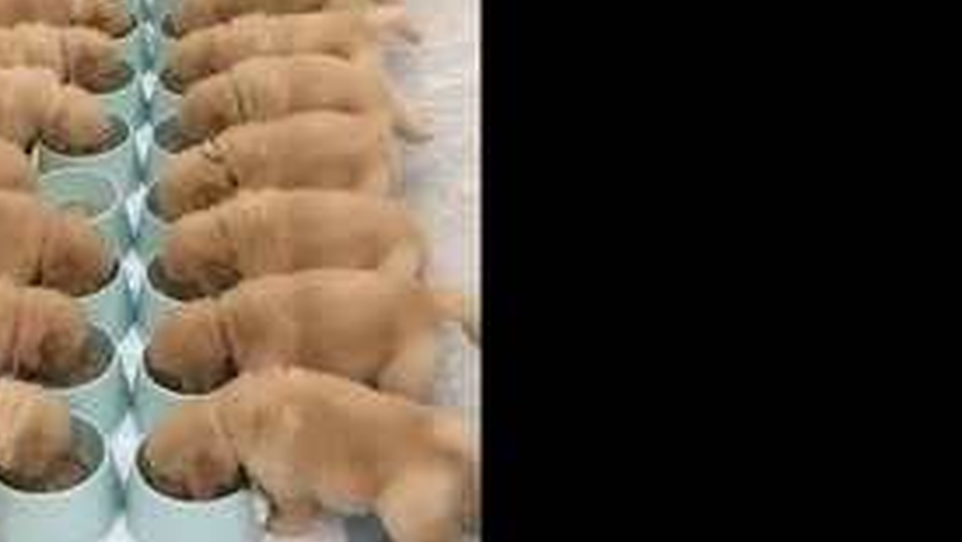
Q1. Please work out how wide the puppy eating from bowl near (330, 459) is.
A1. 0.18 m or so.

Q2. So how long's the puppy eating from bowl near (330, 459)?
A2. 0.37 m end to end.

Q3. Depth of the teal plastic bowl near (57, 508) from the viewer?
A3. Around 3.19 m.

Q4. Need depth of the puppy eating from bowl near (330, 459) from the camera.
A4. Around 3.11 m.

